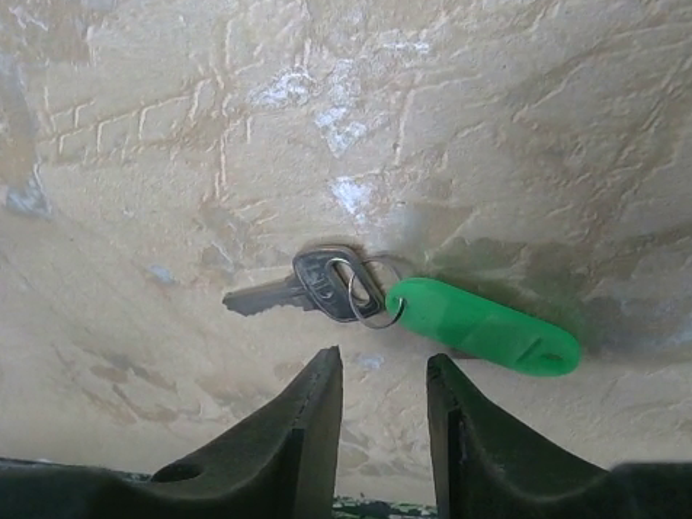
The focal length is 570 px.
Can you tell me the distance from the gripper's fingers to the green tag at (489, 327), in cm? Number only. 3.0
i need the depth for the loose silver key at (303, 288)
[cm] Number only. 15.8
Relative to my fingertips, how far to the side is the loose silver key at (303, 288), in cm? Number only. Positive means right. -2.2
